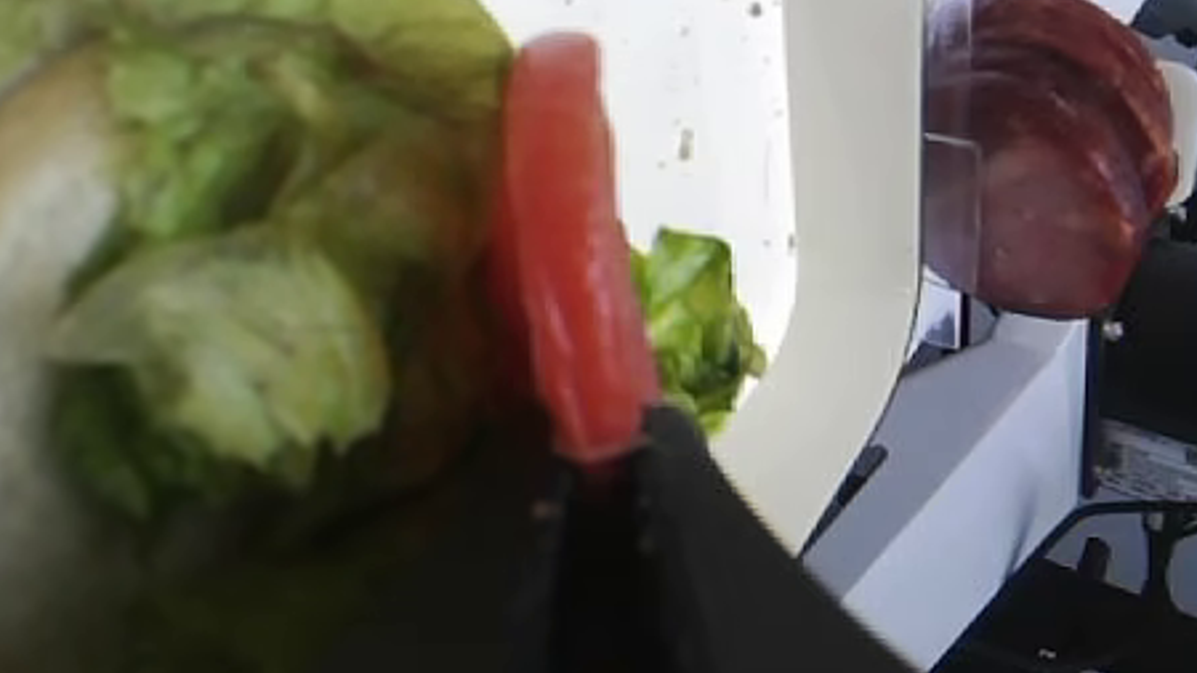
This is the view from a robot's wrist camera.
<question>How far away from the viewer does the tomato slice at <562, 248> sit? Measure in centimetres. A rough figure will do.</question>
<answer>about 11 centimetres</answer>
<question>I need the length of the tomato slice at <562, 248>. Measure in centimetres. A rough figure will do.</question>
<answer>about 4 centimetres</answer>
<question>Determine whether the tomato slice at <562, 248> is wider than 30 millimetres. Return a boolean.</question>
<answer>false</answer>
